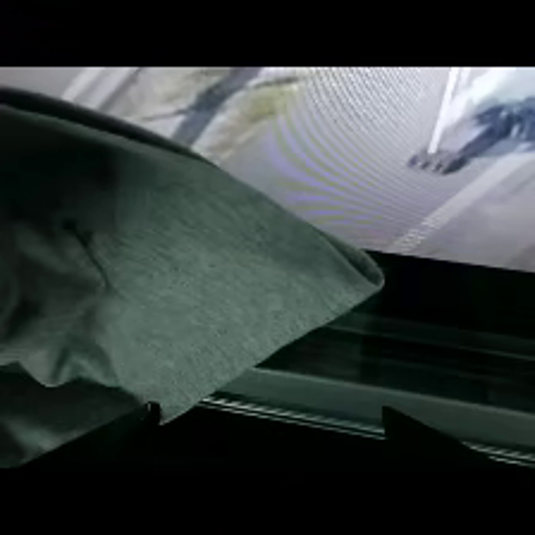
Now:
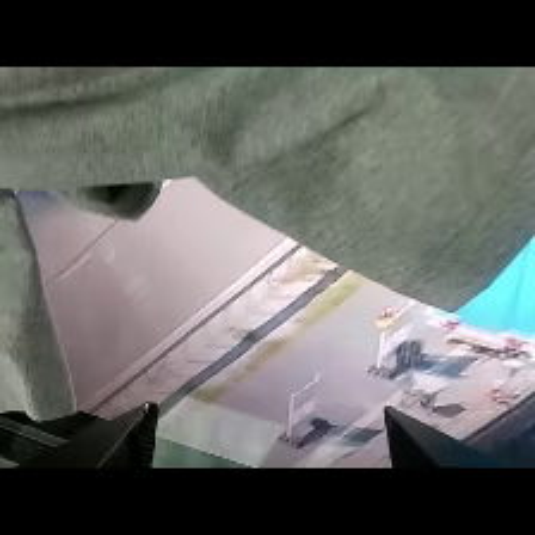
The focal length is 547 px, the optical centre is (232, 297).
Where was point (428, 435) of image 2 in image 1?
on the gripper
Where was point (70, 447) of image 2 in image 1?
on the gripper
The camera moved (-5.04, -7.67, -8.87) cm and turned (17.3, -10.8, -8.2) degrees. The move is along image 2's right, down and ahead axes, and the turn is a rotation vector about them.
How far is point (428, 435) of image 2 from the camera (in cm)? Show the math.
Same point in image 1: it moves with the camera, so can't triangulate
Depth by eye ~ 16.2 cm
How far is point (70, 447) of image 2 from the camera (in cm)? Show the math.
Same point in image 1: it moves with the camera, so can't triangulate
Depth by eye ~ 14.8 cm
